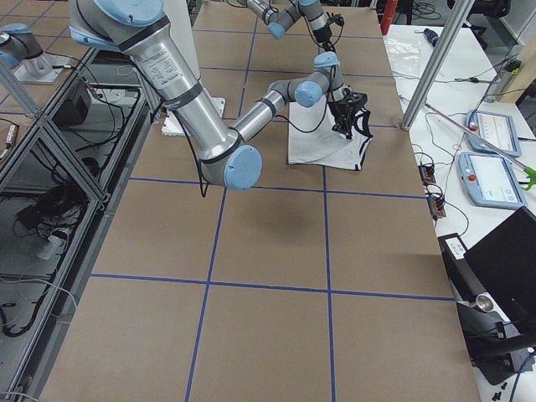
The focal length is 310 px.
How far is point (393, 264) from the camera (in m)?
1.06
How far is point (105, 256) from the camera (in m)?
1.08
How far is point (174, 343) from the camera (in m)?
0.92
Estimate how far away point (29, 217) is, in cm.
199.4
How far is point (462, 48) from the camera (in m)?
2.06
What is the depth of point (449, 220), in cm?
128.5
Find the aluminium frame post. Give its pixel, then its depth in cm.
(445, 50), 111.3 cm
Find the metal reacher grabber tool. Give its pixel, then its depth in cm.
(531, 173), 131.9 cm
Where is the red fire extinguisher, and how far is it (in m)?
(388, 12), 2.030 m
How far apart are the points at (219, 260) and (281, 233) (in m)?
0.24
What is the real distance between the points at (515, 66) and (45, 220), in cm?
282.4
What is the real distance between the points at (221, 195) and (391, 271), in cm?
68.0
